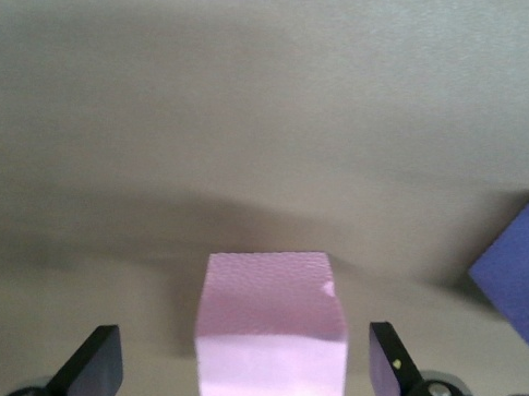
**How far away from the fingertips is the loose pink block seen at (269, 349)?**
I'd put it at 1.3 centimetres.

